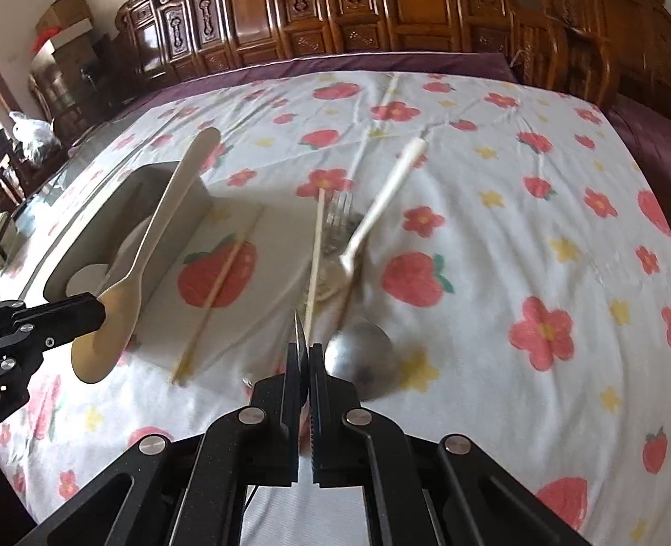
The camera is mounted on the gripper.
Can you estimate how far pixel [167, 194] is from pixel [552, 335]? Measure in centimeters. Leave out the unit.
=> 25.8
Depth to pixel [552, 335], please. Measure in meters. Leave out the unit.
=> 0.183
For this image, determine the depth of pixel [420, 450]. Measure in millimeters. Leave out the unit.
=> 73
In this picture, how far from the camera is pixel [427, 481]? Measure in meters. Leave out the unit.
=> 0.066
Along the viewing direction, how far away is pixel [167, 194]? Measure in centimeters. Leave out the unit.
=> 14.2
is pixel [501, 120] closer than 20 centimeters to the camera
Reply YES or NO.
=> NO
